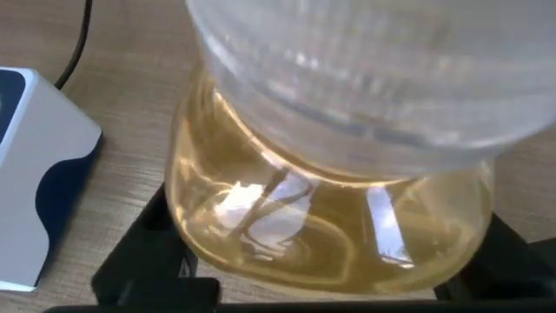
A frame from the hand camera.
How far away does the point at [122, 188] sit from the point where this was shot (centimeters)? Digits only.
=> 19.4
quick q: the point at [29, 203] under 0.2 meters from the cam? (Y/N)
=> Y
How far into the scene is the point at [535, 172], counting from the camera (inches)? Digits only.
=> 7.9
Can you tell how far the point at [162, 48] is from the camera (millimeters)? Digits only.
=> 266
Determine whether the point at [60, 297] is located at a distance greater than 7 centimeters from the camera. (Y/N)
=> Y
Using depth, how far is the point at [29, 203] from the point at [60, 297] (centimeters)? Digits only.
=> 6.0
